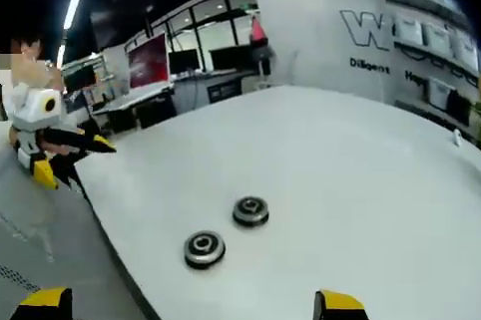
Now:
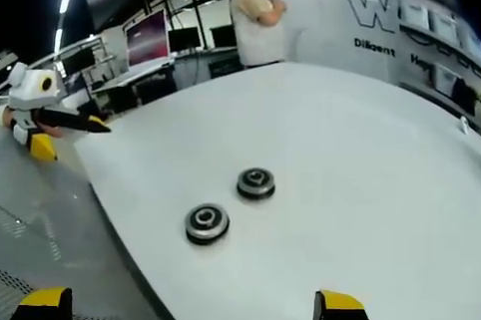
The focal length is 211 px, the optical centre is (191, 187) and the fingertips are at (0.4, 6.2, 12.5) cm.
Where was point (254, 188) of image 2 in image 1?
[249, 216]
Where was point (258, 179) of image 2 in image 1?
[253, 207]
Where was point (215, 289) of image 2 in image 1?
[212, 311]
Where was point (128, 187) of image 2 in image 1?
[128, 212]
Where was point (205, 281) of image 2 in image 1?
[203, 303]
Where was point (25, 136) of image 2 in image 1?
[28, 161]
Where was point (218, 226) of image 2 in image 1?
[214, 252]
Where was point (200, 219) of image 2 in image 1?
[197, 245]
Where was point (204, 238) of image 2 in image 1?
[201, 263]
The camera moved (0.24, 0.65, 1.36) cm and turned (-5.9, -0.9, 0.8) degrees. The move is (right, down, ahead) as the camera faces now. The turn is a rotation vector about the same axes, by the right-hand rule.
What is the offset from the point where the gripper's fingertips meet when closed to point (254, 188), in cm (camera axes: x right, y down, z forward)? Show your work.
Same point in image 1: (249, 216)
Lens distortion: small
Without the rotation = (249, 216) rotated by (5.9, 0.9, -0.8) degrees = (252, 193)
Disparity in y = 193 - 188 = 5 px, too small to triangulate
Estimated depth ≈ 21.9 cm
Right of the camera ≈ 6.8 cm
Down from the camera ≈ 0.2 cm
Offset = (right, down, depth) - fingertips = (6.8, 0.2, 21.9) - (0.4, 6.2, 12.5) = (6.4, -6.0, 9.4) cm
Would the fingertips close on that exact spot? no
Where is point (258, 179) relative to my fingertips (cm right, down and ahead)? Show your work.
Same point in image 1: (253, 207)
Lens distortion: small
Without the rotation = (253, 207) rotated by (5.9, 0.9, -0.8) degrees = (256, 184)
Disparity in y = 184 - 179 = 5 px, too small to triangulate
Estimated depth ≈ 22.3 cm
Right of the camera ≈ 7.4 cm
Down from the camera ≈ -0.8 cm
Offset = (right, down, depth) - fingertips = (7.4, -0.8, 22.3) - (0.4, 6.2, 12.5) = (7.0, -7.0, 9.8) cm
Would the fingertips close on that exact spot? no
